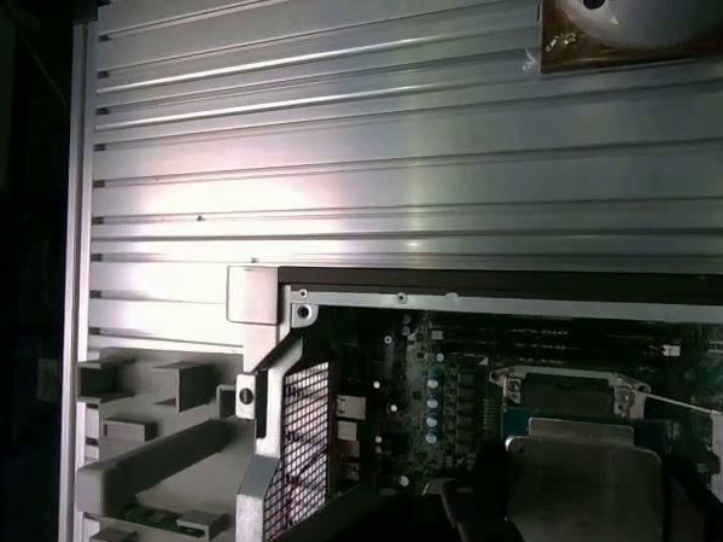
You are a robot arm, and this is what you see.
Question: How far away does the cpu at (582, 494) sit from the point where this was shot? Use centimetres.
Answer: 15.0 centimetres.

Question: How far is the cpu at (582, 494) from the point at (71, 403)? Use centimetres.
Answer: 47.2 centimetres.

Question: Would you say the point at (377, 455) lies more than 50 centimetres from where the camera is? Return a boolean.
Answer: False

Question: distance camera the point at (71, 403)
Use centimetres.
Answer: 45.8 centimetres.

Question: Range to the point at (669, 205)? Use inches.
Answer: 11.2 inches.

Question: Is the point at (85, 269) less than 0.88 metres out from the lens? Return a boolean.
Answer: True

